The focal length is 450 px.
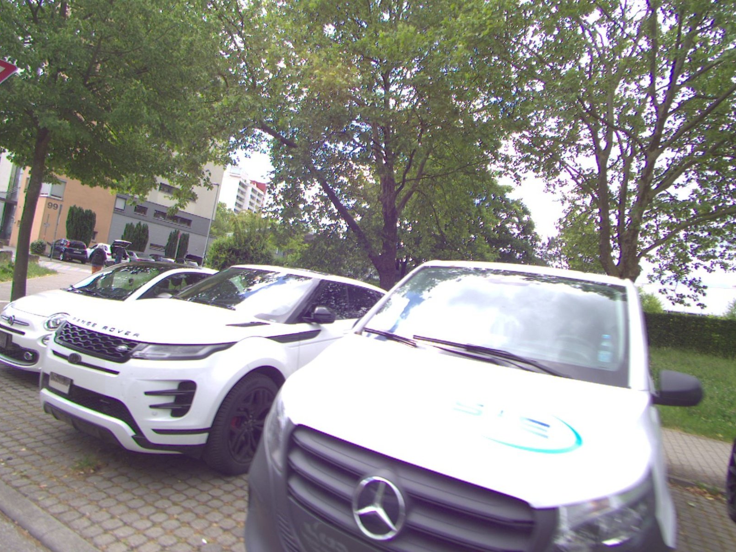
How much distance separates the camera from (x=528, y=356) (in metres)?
2.27

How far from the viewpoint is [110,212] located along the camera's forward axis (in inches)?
1666

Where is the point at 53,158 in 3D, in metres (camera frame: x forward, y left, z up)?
(8.15, 5.70, 2.05)

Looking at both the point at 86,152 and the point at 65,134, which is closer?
the point at 65,134

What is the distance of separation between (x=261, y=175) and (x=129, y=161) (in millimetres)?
6969

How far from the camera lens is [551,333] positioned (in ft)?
12.0

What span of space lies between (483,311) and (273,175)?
1293 cm

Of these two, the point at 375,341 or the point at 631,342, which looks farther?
the point at 375,341

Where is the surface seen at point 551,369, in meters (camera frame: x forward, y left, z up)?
(2.30, -0.93, -0.45)

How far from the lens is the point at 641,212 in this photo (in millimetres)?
14777

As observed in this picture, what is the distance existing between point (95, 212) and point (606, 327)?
153 ft

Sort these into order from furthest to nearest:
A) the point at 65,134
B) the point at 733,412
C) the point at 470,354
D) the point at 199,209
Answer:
the point at 199,209
the point at 733,412
the point at 65,134
the point at 470,354

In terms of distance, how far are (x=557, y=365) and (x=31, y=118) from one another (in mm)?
8928

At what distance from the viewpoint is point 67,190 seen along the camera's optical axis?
129ft

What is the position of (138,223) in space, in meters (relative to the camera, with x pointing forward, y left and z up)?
(44.47, 22.73, 4.98)

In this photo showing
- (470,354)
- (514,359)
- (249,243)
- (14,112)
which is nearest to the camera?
(514,359)

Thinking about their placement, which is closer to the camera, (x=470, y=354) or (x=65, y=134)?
(x=470, y=354)

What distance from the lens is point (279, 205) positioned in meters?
17.9

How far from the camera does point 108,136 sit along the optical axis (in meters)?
8.89

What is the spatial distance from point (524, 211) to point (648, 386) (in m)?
50.8

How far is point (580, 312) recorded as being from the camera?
3.48 m

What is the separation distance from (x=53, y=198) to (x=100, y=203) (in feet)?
12.2

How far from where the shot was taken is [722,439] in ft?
22.6
